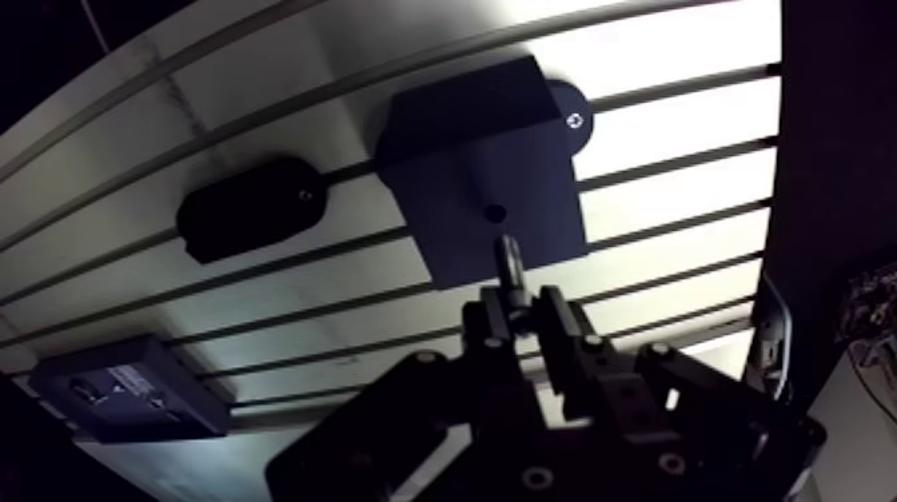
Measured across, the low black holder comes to 4.6 centimetres.
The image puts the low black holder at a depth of 28.2 centimetres.
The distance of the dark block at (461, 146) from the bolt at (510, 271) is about 5.2 centimetres.
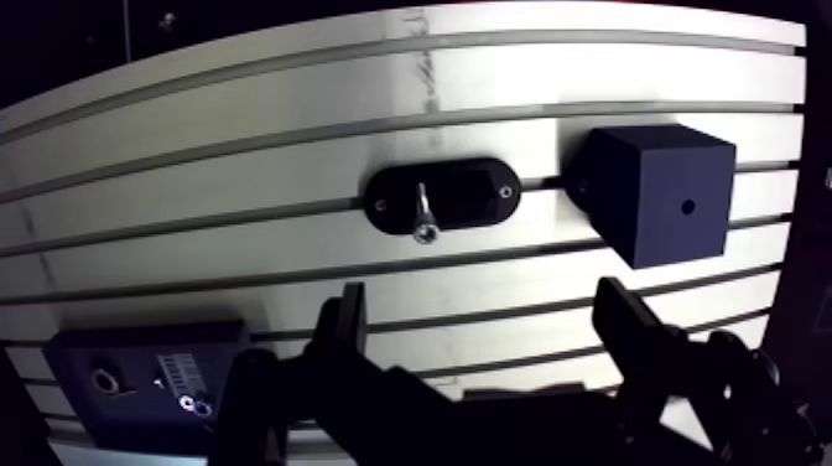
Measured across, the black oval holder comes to 4.4 centimetres.
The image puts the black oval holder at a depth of 30.3 centimetres.
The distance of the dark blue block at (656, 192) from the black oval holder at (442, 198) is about 13.4 centimetres.
